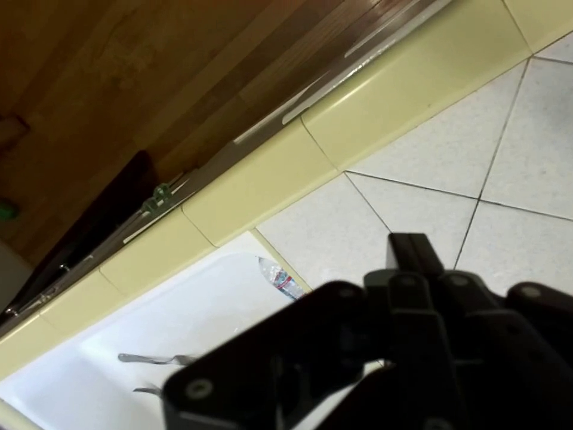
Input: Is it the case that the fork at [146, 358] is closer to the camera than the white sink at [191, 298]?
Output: No.
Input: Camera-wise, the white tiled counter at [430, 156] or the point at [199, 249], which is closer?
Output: It looks like the white tiled counter at [430, 156] is nearer.
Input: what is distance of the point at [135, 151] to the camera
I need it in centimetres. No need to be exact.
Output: About 162 cm from the camera.
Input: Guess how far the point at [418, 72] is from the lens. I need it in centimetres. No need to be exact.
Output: It's 29 cm away.
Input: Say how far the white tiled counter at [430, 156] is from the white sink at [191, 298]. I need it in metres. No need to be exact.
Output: 0.56 m or so.
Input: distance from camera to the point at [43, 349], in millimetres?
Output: Roughly 641 mm.
